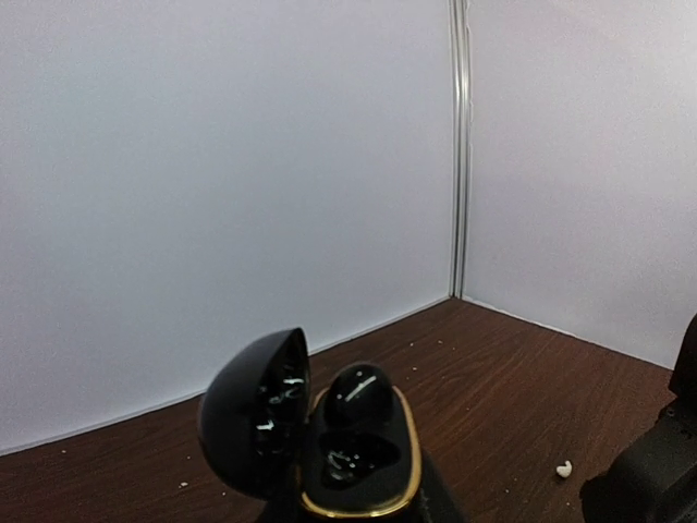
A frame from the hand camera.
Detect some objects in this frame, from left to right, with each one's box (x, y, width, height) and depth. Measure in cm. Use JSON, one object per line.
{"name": "black earbud", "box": [325, 364, 69, 65], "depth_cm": 7.8}
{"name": "small white fragment", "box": [557, 461, 16, 17], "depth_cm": 35.6}

